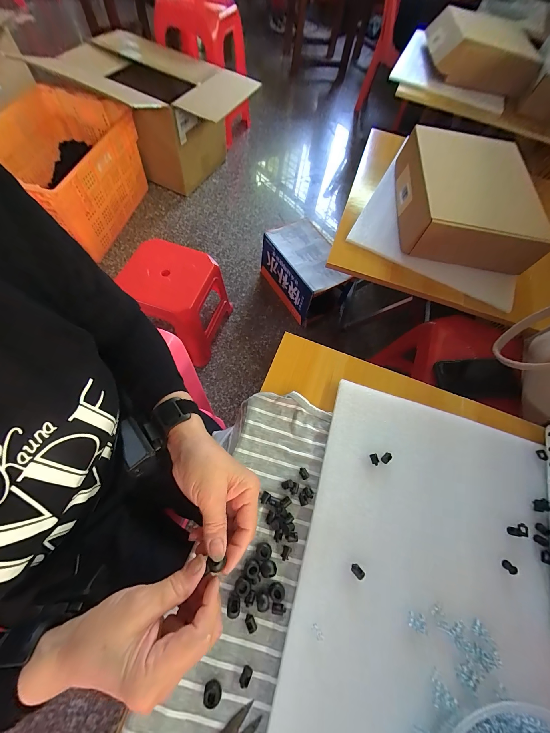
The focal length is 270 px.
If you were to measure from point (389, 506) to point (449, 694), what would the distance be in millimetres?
170

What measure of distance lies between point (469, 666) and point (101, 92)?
72.27 inches

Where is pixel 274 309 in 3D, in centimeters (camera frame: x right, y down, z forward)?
(-0.1, -24.4, 114.9)

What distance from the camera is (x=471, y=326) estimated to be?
593mm

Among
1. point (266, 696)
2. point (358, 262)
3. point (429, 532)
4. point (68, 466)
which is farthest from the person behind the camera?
point (358, 262)

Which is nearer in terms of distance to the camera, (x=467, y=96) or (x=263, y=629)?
(x=263, y=629)

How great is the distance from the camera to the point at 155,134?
1.15m

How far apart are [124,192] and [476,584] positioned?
165.3cm

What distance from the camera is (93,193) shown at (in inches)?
41.29

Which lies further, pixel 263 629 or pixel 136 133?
pixel 136 133

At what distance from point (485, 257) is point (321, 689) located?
0.76 metres

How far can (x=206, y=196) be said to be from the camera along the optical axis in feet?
4.67

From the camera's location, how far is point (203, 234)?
4.262ft

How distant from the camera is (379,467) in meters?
0.35

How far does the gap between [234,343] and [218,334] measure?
0.241 ft

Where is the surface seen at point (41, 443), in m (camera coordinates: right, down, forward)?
(-0.182, 0.060, 0.211)

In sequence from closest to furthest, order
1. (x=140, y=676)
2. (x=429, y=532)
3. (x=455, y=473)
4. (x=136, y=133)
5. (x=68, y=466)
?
(x=140, y=676), (x=68, y=466), (x=429, y=532), (x=455, y=473), (x=136, y=133)

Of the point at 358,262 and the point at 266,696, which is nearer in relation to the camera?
the point at 266,696

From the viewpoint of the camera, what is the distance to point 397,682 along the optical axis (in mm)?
268

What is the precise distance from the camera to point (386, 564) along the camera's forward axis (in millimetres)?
309

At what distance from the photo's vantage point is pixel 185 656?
7.90 inches

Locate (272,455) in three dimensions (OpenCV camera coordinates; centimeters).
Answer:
(-0.4, 11.8, 35.9)

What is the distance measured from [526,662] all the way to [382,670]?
164 millimetres
